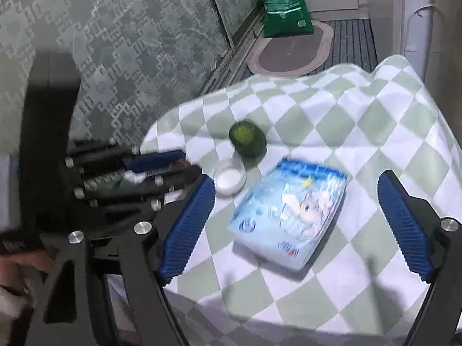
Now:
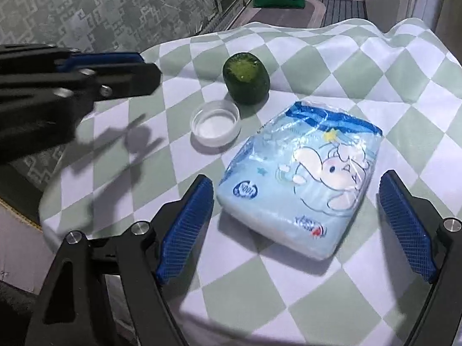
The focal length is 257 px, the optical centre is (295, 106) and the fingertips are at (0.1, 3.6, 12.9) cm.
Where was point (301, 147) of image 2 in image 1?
[286, 193]
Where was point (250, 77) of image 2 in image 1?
[249, 141]
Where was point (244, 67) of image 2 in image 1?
[244, 133]
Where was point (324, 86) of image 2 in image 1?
[309, 139]
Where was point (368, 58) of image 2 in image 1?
[343, 110]
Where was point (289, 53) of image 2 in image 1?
[280, 113]
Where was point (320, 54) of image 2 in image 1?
[305, 111]
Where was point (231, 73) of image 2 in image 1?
[234, 138]
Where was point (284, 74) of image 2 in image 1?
[277, 132]
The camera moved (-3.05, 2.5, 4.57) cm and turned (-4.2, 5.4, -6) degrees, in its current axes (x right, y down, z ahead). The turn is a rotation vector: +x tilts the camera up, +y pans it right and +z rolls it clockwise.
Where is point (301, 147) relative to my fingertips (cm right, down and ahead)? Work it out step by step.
Same point in image 1: (286, 193)
Lens distortion: small
Corrected for the turn = (286, 193) rotated by (4.2, -5.4, 6) degrees = (254, 171)
Shift in x = 254 - 301 = -47 px
Pixels from centre = 254 - 295 = -41 px
Depth = (focal length * move right - pixels from centre * move ahead) / shift = (257 * (-3.05) - (-41) * 4.57) / (-47) = (-783.85 - (-187.37)) / (-47) = -596.48 / (-47) = 12.7 cm
Right of the camera = (x - centre x) * depth / focal length = (301 - 295) * 12.7 / 257 = 0.3 cm
Down from the camera = (y - centre y) * depth / focal length = (147 - 106) * 12.7 / 257 = 2.0 cm
Offset = (right, down, depth) - fingertips = (0.3, 2.0, 12.7) - (0.1, 3.6, 12.9) = (0.2, -1.6, -0.2) cm
Between the fingers? maybe
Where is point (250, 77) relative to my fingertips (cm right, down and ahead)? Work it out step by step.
Same point in image 1: (249, 141)
Lens distortion: small
Corrected for the turn = (249, 141) rotated by (4.2, -5.4, 6) degrees = (221, 116)
Shift in y = 116 - 77 = 39 px
Pixels from centre = 116 - 106 = 10 px
Depth = (focal length * move down - pixels from centre * move ahead) / shift = (257 * 2.5 - 10 * 4.57) / 39 = (642.5 - 45.7) / 39 = 596.8 / 39 = 15.3 cm
Right of the camera = (x - centre x) * depth / focal length = (250 - 295) * 15.3 / 257 = -2.7 cm
Down from the camera = (y - centre y) * depth / focal length = (77 - 106) * 15.3 / 257 = -1.7 cm
Offset = (right, down, depth) - fingertips = (-2.7, -1.7, 15.3) - (0.1, 3.6, 12.9) = (-2.8, -5.3, 2.4) cm
Between the fingers? no
